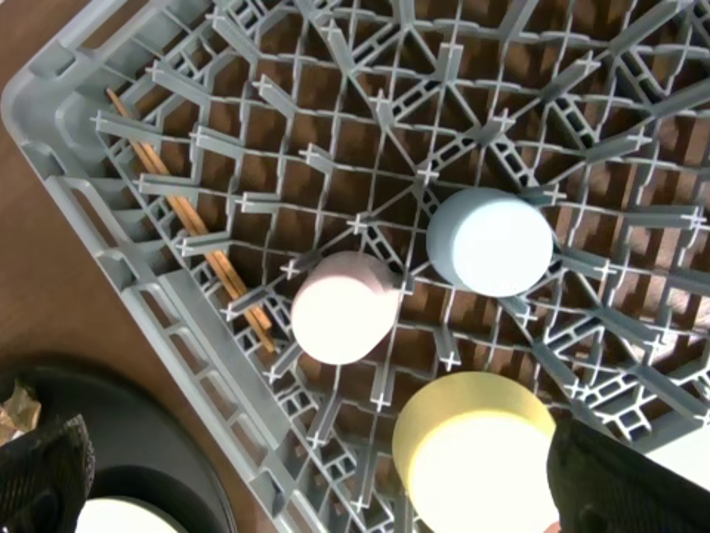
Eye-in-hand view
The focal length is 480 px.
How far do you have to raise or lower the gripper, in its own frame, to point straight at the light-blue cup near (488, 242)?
down 3.1 centimeters
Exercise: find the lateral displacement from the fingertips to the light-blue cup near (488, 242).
right 9.8 centimeters
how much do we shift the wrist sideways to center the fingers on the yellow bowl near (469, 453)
right 9.7 centimeters
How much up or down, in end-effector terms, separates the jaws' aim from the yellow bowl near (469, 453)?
down 16.7 centimeters
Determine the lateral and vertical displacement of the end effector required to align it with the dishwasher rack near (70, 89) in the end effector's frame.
left 19.1 centimeters / up 4.2 centimeters
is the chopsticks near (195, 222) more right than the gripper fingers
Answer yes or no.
no
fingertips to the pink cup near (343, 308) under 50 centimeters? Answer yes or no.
yes
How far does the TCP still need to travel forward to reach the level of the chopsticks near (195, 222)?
31.2 centimeters
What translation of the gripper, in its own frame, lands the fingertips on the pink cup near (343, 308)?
right 1.6 centimeters / down 7.7 centimeters / forward 18.8 centimeters
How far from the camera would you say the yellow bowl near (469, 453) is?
30.7 centimeters
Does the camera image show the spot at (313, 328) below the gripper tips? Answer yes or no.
no
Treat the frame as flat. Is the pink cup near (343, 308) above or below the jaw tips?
above
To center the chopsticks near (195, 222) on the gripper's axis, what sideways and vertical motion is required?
left 10.4 centimeters / down 6.5 centimeters
